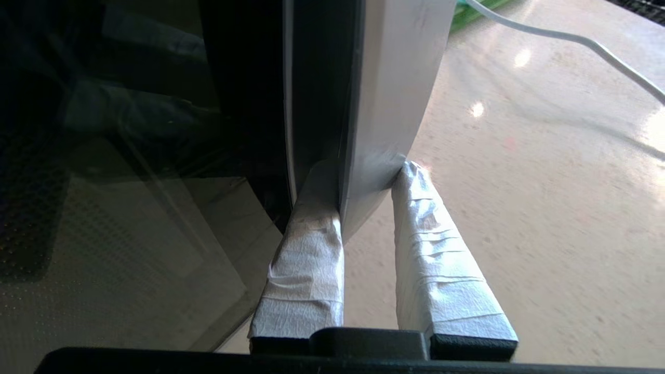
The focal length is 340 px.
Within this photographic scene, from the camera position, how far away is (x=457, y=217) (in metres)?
0.272

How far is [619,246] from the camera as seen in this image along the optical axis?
272 mm

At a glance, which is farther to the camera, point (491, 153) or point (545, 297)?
point (491, 153)

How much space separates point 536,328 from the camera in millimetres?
229

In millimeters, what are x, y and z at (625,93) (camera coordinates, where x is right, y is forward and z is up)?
(326, 369, 105)

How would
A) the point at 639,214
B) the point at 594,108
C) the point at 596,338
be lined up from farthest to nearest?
the point at 594,108 > the point at 639,214 > the point at 596,338

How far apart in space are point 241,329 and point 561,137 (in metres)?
0.344

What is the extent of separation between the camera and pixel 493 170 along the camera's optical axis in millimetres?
303

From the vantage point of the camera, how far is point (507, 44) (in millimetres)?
398

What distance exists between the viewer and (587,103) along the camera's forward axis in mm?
358

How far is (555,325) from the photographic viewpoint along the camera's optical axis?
0.232 meters

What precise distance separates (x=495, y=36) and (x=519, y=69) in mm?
56

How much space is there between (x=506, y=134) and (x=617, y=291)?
0.524 ft

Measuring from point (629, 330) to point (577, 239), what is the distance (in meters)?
0.071

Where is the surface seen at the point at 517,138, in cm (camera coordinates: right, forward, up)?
(18.0, 32.7, 4.8)

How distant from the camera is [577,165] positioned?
1.036ft

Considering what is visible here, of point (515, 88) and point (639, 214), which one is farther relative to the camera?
point (515, 88)

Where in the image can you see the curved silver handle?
[395, 93]

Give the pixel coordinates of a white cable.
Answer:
(573, 37)
